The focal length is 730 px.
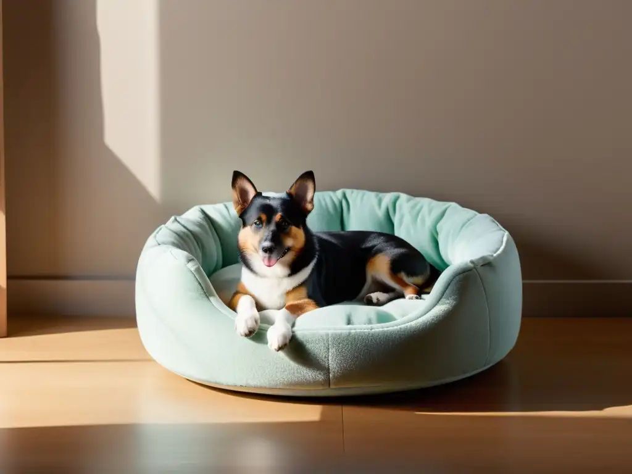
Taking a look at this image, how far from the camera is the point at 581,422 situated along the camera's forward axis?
7.25 ft

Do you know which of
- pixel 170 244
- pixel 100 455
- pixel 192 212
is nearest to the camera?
pixel 100 455

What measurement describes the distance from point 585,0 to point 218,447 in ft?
9.22

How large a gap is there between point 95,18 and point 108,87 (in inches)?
13.0

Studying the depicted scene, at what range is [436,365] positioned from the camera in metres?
2.34

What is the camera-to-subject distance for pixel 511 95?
3.64 metres

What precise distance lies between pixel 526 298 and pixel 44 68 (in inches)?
104

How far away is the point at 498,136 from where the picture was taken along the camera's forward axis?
3664 mm

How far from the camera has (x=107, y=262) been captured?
3689mm

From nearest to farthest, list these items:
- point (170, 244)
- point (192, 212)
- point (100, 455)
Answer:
point (100, 455), point (170, 244), point (192, 212)

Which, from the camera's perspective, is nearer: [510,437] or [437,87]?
[510,437]

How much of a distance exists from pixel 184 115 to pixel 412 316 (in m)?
1.81

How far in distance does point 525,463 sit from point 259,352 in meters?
0.84

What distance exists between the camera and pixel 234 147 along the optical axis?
365 cm

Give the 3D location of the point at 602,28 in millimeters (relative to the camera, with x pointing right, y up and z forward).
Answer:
(1405, 1024, 3588)

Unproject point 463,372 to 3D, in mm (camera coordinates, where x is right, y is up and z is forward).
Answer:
(489, -450, 2432)

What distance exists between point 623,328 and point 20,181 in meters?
3.00

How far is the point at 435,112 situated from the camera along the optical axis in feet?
12.0

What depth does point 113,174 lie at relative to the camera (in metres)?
3.65

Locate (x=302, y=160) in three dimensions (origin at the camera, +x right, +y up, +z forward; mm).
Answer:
(-70, 383, 3674)

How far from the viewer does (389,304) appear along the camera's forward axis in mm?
2803

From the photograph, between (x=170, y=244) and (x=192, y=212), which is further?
(x=192, y=212)

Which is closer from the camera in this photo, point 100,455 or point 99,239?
point 100,455
